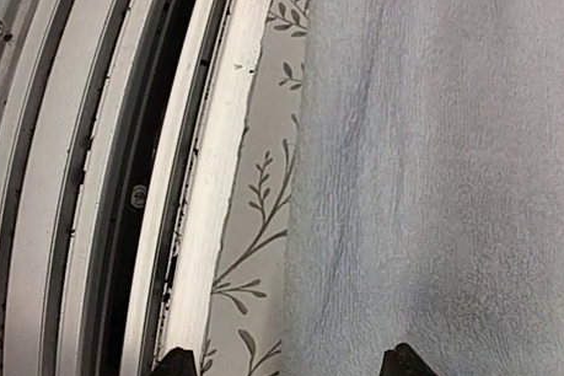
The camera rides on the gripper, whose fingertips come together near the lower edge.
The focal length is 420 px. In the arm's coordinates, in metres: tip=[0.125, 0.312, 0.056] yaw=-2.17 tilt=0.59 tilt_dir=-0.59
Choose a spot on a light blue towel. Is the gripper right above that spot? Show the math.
Light blue towel: pixel (482, 221)
Going straight down, the gripper lands at: (289, 327)
Gap right in the image ≈ 0.070 m
Gap up in the image ≈ 0.032 m
Image right, in the arm's axes = (cos(yaw), sin(yaw)) = (cos(-2.17), sin(-2.17)) = (-0.564, -0.826)
Image up, in the arm's axes = (-sin(yaw), cos(yaw)) = (0.826, -0.564)
Move = gap right * image right + gap up * image up = 0.070 * (-0.564, -0.826) + 0.032 * (0.826, -0.564) = (-0.013, -0.076) m
New position = tip + move = (0.125, 0.312) + (-0.013, -0.076) = (0.112, 0.236) m
Length of the move = sqrt((-0.013)^2 + (-0.076)^2) = 0.077 m
Lined up (within 0.02 m)? 0.077 >= 0.02, so no
